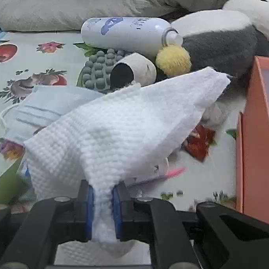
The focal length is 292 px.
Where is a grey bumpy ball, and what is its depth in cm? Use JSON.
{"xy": [99, 68], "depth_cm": 44.7}
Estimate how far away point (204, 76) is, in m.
0.151
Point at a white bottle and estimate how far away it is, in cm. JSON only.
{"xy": [126, 31], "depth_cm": 43.6}
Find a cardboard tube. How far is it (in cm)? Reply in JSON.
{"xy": [132, 70], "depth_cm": 34.7}
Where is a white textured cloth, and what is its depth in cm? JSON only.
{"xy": [126, 125], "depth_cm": 14.7}
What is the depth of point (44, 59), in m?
0.566
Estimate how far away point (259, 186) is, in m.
0.223
